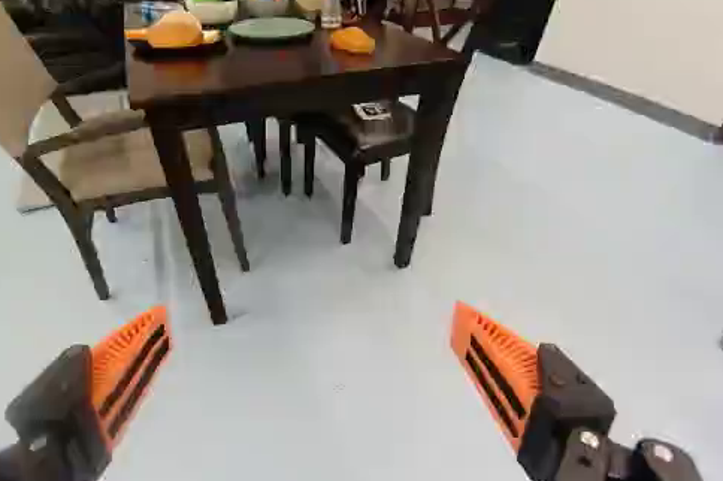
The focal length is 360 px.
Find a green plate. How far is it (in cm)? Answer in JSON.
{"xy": [262, 27], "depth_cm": 104.4}
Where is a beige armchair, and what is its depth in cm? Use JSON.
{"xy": [109, 168], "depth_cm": 102.7}
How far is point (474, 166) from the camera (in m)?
1.877
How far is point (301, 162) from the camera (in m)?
1.797
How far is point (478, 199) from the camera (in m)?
1.649
